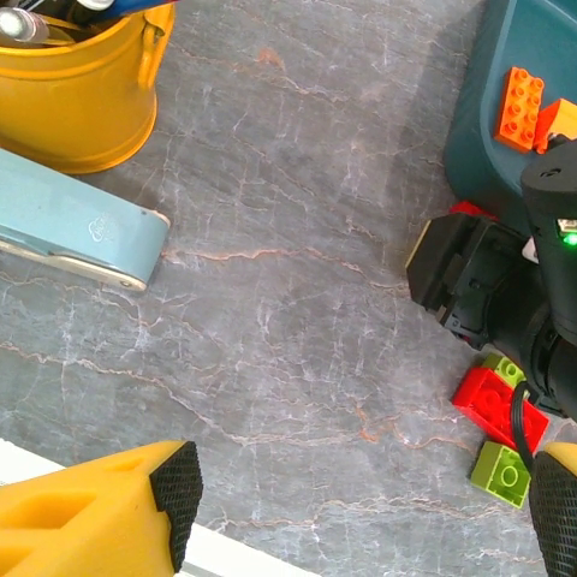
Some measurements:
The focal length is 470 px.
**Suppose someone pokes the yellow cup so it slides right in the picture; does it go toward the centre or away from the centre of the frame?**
Toward the centre.

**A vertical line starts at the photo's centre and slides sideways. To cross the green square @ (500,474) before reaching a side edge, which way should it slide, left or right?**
Right.

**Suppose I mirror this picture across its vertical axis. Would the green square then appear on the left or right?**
Left.

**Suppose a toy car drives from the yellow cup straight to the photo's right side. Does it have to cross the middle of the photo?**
Yes.

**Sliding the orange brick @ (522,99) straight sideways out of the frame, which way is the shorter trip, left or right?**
Right.

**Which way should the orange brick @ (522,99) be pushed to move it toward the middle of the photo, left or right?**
Left.

